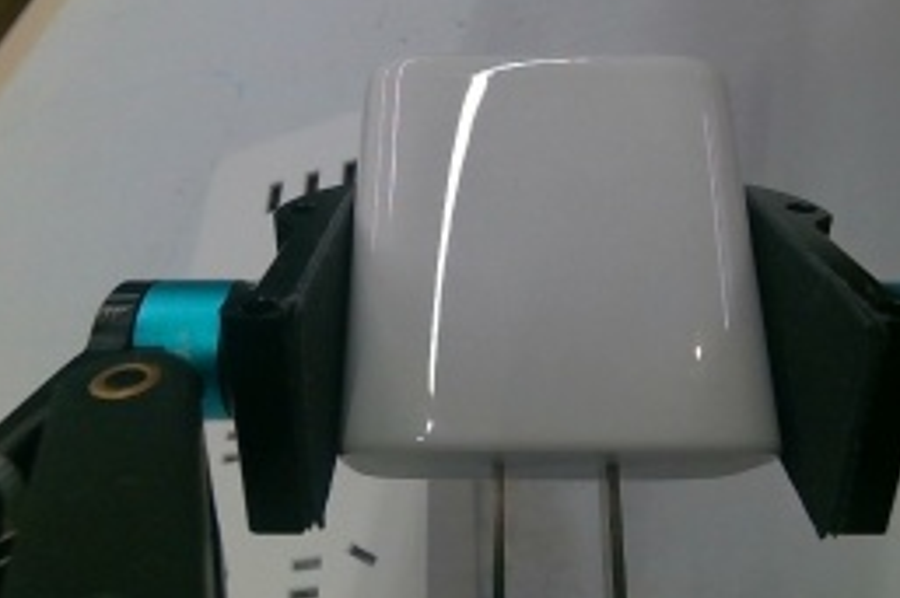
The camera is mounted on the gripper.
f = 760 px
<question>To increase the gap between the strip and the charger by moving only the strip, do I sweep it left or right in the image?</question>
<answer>left</answer>
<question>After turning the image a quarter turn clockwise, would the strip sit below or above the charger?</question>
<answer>above</answer>
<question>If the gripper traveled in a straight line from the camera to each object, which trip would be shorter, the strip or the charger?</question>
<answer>the charger</answer>
